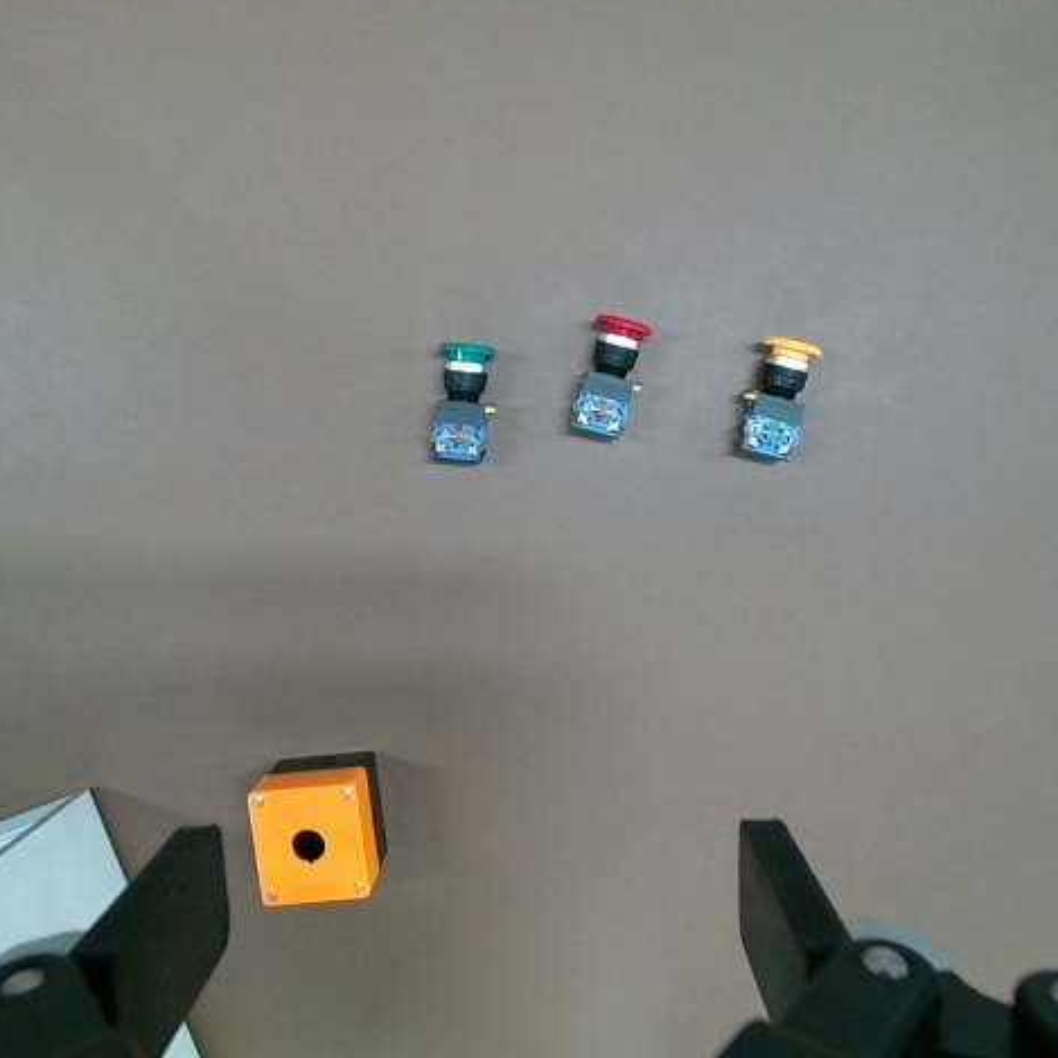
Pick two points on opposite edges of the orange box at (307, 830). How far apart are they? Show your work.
Real size ≈ 8.3 cm
Endpoints: (253, 836), (381, 823)
Size in pixels = √((381 − 253)² + (836 − 823)²) = 129 px
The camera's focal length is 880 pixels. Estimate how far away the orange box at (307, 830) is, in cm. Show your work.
Depth = focal length × real size / size in pixels = 880 × 8.3 / 129 = 56.6 cm
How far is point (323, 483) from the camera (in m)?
0.609
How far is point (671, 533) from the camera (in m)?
0.606
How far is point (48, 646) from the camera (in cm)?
62.5
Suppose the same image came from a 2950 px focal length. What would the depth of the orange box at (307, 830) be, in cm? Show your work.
Depth = focal length × real size / size in pixels = 2950 × 8.3 / 129 = 189.8 cm
